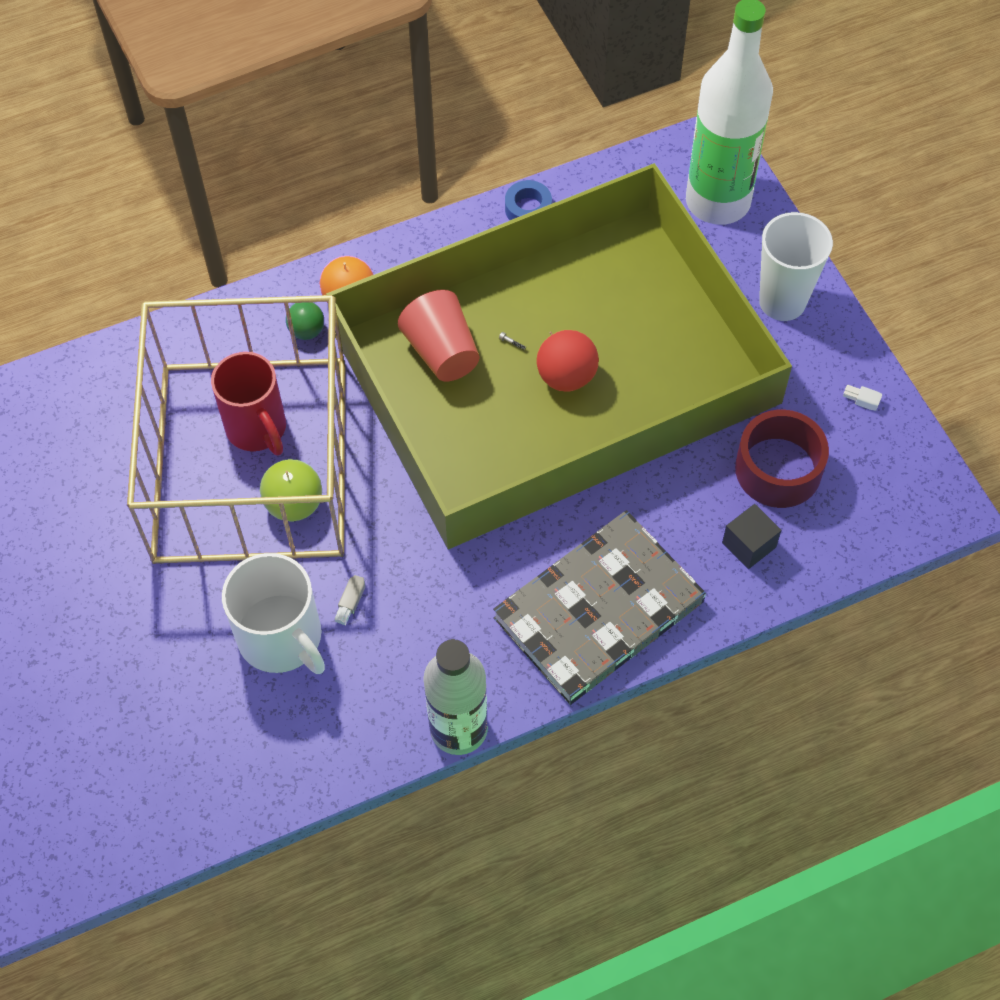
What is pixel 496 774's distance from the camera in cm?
236.8

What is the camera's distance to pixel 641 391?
6.040 ft

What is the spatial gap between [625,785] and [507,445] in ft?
2.402

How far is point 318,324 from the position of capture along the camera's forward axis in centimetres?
185.3

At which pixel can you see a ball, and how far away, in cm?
(306, 320), 184.5 cm

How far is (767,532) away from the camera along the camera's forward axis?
5.635ft

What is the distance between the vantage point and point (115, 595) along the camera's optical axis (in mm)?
1734

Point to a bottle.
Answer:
(456, 698)

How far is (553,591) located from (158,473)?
0.439 m

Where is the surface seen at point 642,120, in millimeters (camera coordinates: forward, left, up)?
(2920, -245, 653)

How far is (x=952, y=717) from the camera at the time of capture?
7.884 feet

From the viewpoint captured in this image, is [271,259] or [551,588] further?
[271,259]

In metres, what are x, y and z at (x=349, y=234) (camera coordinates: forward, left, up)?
(2.810, 0.249, 0.440)

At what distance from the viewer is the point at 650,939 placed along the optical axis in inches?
88.92

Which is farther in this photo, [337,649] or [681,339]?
[681,339]

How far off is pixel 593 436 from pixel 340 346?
28.9 centimetres

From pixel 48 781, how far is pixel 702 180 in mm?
949

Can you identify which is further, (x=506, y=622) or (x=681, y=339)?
(x=681, y=339)

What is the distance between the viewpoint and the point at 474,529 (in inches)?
68.67
